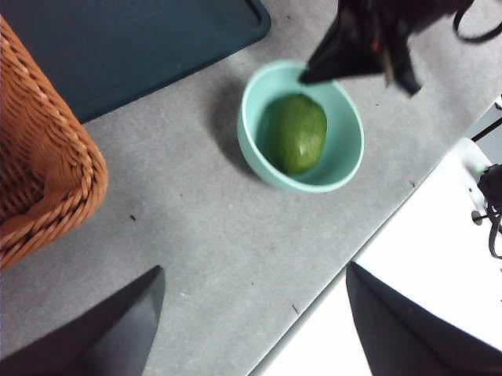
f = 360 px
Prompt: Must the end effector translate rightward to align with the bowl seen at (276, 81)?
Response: yep

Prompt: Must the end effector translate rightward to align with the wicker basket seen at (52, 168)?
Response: nope

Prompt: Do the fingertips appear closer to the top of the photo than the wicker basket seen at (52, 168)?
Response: nope

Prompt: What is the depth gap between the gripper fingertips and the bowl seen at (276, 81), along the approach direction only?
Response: around 0.234 m

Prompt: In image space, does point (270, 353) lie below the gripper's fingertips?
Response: yep

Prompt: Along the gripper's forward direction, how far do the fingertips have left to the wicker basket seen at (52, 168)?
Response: around 0.126 m

